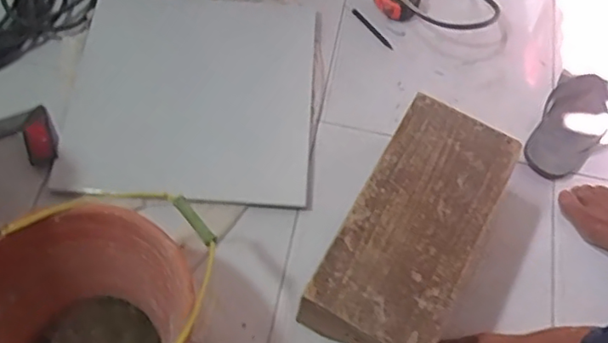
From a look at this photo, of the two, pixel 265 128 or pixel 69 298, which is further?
pixel 265 128

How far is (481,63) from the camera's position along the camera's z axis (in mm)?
1057

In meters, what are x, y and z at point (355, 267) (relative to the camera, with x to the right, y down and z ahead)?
(0.065, 0.121, 0.722)

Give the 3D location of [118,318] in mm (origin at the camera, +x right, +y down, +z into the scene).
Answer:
(-262, 208, 802)

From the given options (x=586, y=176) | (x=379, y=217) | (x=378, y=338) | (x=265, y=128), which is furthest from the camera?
(x=265, y=128)

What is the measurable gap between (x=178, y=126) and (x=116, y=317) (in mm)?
354

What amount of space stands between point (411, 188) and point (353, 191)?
18.1 centimetres

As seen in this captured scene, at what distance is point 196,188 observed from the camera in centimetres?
100.5

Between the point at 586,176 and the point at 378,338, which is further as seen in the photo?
the point at 586,176

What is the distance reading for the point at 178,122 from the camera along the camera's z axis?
1.002 meters

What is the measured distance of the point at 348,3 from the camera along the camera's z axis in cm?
111.5

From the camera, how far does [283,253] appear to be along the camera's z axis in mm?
882

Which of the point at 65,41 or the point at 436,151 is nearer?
the point at 436,151

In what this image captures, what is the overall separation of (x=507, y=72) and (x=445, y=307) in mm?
527

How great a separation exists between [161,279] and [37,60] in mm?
533

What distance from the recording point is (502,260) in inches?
37.01

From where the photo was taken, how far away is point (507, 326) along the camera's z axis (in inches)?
33.62

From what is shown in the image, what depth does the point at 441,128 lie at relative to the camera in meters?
0.821

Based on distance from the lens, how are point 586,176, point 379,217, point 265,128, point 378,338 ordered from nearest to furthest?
point 378,338 < point 379,217 < point 586,176 < point 265,128

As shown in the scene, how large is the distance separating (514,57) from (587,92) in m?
0.140

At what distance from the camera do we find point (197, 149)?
39.72 inches

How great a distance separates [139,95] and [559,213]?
72.7 cm

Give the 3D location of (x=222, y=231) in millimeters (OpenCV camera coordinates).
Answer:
(-126, 92, 877)
